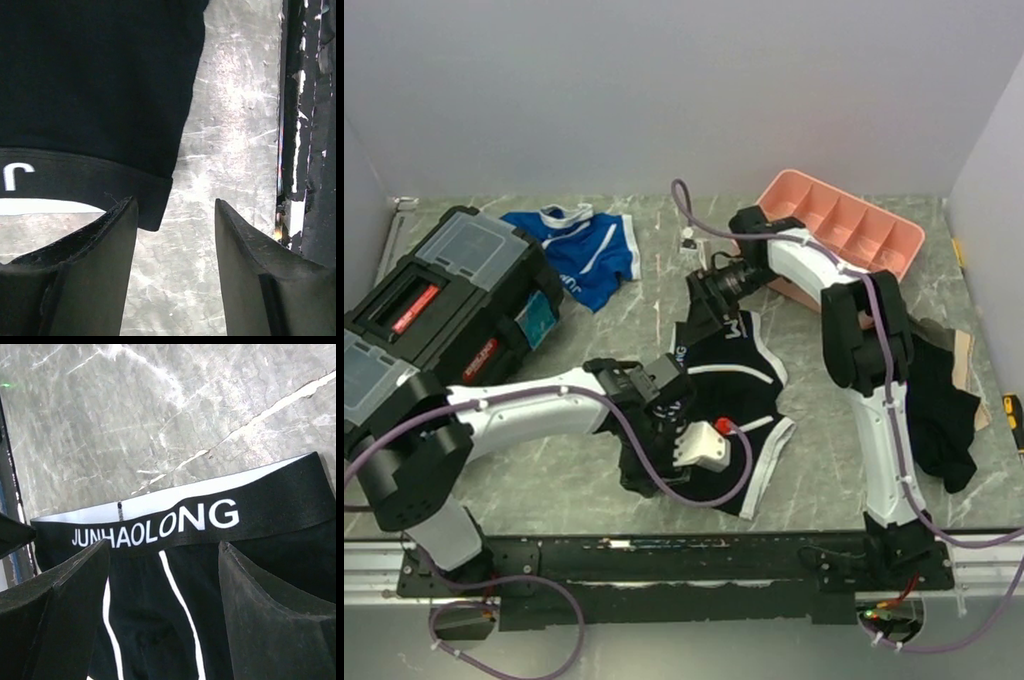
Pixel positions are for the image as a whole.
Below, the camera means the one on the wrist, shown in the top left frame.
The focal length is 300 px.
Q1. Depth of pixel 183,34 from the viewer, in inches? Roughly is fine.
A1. ~5 inches

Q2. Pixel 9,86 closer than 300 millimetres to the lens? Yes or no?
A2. yes

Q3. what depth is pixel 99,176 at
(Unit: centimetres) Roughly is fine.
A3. ~16 centimetres

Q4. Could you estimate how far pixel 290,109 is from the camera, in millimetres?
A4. ~165 millimetres

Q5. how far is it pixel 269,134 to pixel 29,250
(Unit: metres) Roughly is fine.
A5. ~0.16 metres

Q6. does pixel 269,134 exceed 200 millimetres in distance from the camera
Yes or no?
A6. no

